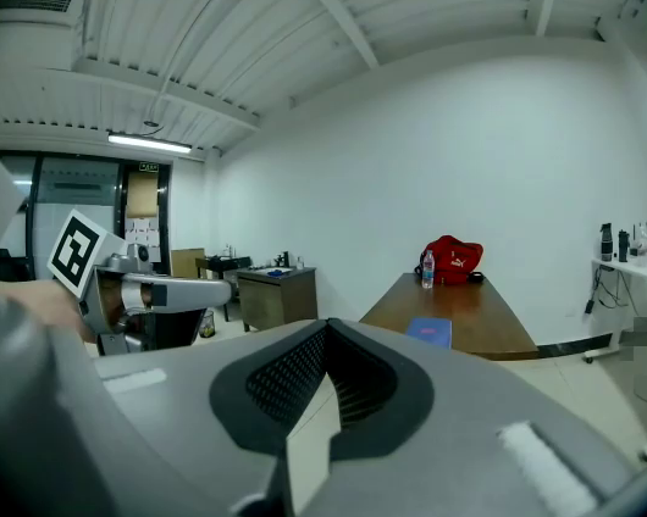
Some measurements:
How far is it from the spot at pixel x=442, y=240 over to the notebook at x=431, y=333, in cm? Approximately 81 cm.
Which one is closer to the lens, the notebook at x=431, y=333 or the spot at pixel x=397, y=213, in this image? The notebook at x=431, y=333.
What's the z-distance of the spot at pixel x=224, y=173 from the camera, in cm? Approximately 292 cm.
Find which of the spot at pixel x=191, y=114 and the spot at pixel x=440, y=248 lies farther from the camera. The spot at pixel x=191, y=114.
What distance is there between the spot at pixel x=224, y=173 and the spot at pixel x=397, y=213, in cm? Approximately 309 cm.
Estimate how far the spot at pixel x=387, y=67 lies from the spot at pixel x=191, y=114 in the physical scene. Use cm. Approximately 268 cm.
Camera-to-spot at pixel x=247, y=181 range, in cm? Approximately 249 cm.
